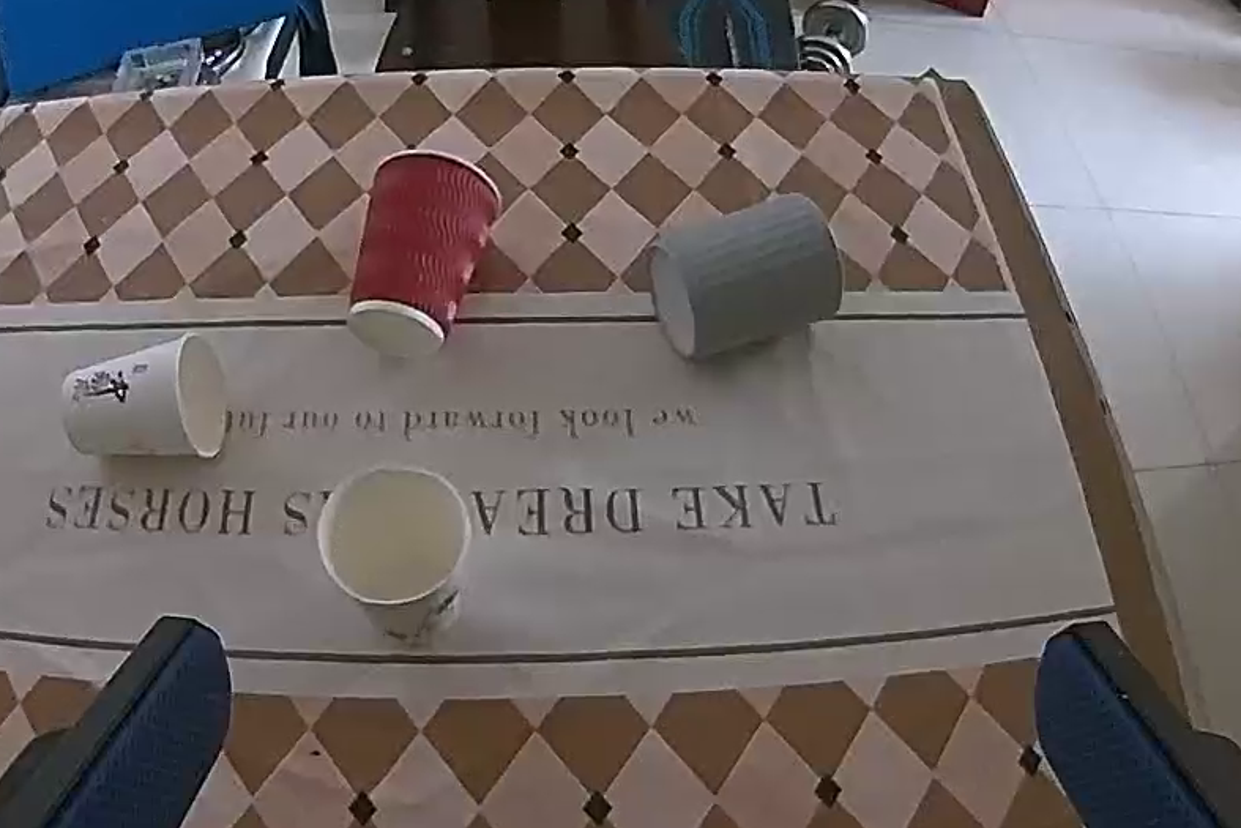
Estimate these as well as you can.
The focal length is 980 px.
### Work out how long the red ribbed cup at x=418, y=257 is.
~5.2 inches

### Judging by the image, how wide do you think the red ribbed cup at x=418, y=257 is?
~3.0 inches

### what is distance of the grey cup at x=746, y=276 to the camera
~23.0 inches

